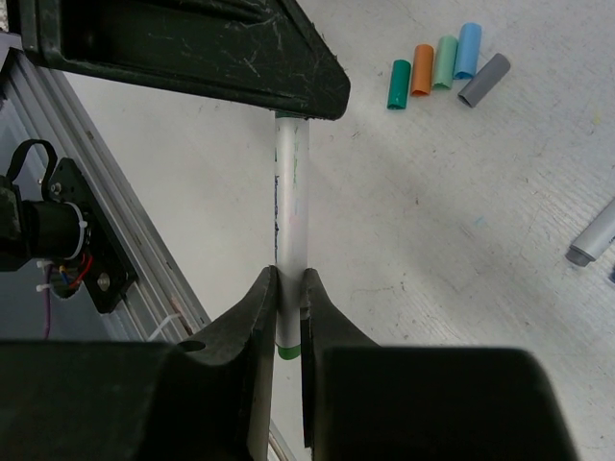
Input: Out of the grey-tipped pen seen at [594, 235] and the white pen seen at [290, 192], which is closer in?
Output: Looks like the white pen.
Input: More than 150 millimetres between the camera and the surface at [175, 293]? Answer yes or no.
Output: yes
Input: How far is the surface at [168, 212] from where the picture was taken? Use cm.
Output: The camera is 37.3 centimetres from the surface at [168, 212].
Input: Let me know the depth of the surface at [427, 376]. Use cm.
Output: I'd estimate 3.3 centimetres.
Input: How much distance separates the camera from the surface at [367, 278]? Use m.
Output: Its depth is about 0.265 metres.
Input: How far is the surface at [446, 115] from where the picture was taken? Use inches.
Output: That's 9.5 inches.
